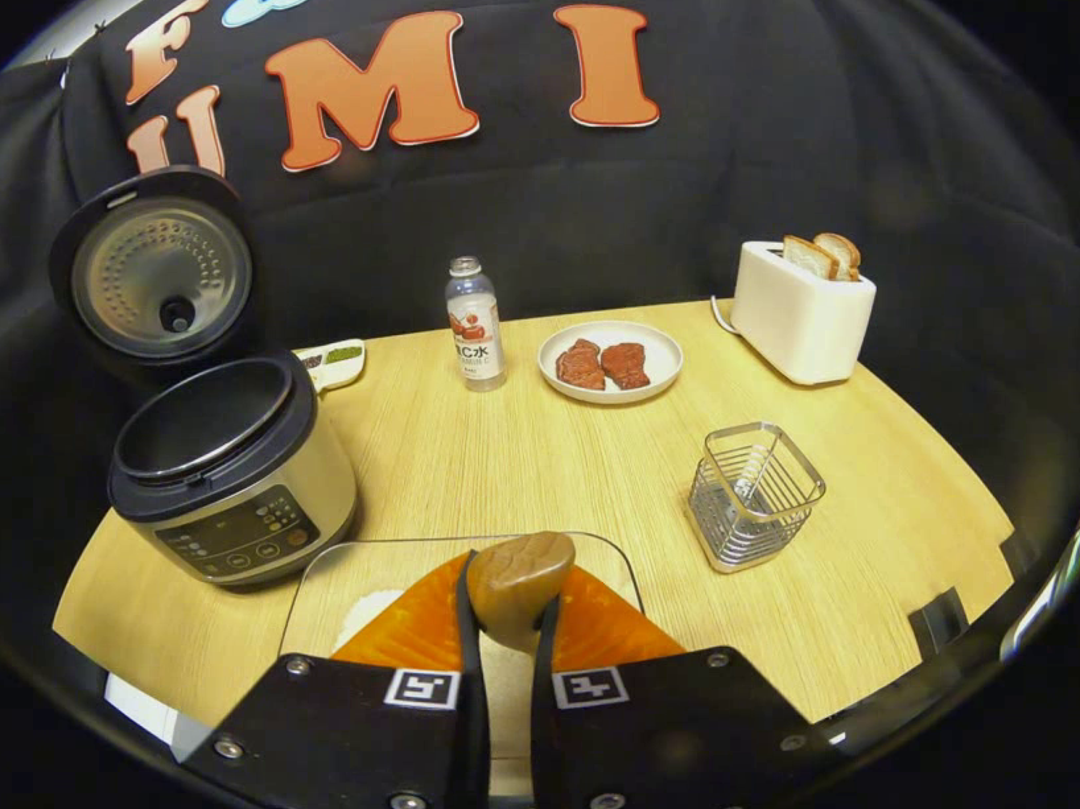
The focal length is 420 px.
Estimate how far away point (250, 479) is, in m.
0.237
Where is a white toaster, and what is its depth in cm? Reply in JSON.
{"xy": [799, 312], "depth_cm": 43.7}
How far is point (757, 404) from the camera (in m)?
0.456
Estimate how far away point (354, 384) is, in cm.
64.9
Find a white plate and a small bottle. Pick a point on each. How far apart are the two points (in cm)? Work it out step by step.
White plate: at (606, 331), depth ~ 64.9 cm
Small bottle: at (472, 296), depth ~ 51.2 cm
Gap across the image ~ 20.5 cm
Depth gap = 64.9 - 51.2 = 13.7 cm
Total distance = sqrt(gap across the image**2 + depth gap**2) = sqrt(20.5**2 + 13.7**2) = 24.7 cm
